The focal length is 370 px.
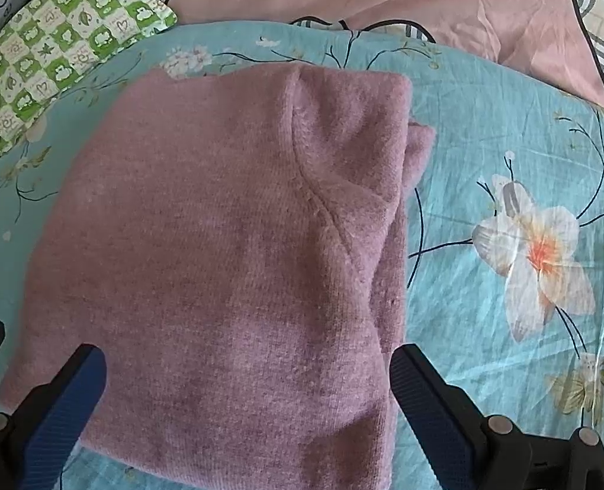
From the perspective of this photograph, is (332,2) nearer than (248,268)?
No

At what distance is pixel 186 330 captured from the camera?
0.145 metres

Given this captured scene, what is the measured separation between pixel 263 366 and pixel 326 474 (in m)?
0.052

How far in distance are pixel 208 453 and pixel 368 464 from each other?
0.209ft

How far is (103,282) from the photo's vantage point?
0.155m

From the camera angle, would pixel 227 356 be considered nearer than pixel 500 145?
Yes

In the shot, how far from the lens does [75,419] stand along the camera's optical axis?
71 mm

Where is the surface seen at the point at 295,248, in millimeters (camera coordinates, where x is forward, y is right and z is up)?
(157, -3, -2)

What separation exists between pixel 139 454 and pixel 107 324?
6.5cm

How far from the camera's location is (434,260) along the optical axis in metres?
0.219

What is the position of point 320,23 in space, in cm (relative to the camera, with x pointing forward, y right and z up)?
(35.8, 3.0, 24.9)

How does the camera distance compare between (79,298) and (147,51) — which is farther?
(147,51)

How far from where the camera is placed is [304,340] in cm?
14.1

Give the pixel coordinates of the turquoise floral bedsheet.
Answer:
(546, 387)

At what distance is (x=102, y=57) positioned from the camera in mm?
394

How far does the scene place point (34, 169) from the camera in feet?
1.049

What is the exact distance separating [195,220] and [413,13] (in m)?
0.310

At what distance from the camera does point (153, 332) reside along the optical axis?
0.475ft
